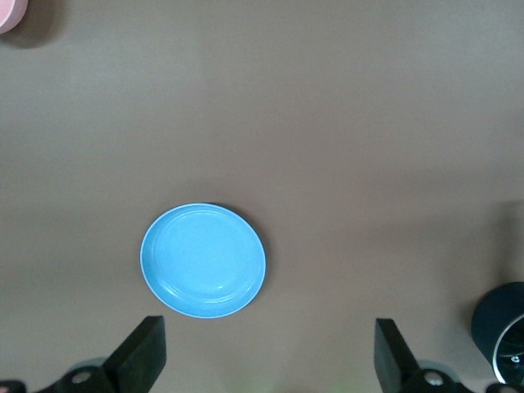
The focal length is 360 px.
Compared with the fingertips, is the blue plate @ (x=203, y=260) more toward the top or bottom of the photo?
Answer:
Top.
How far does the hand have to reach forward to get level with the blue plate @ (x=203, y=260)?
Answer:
41.3 cm.
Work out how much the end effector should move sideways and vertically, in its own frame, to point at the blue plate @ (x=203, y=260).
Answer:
13.7 cm to the left; 9.1 cm down.
